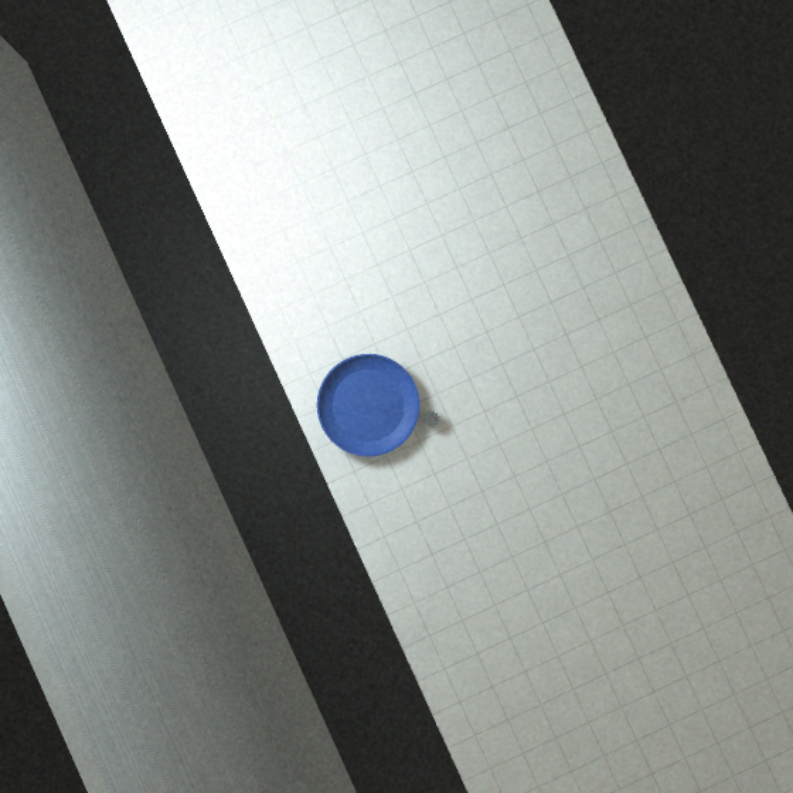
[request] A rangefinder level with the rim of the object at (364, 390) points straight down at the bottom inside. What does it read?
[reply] around 0.5 inches
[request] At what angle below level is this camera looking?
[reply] around 88 deg
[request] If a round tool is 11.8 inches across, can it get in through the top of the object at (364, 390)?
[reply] no
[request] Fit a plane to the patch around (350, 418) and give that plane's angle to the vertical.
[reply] around 90 deg
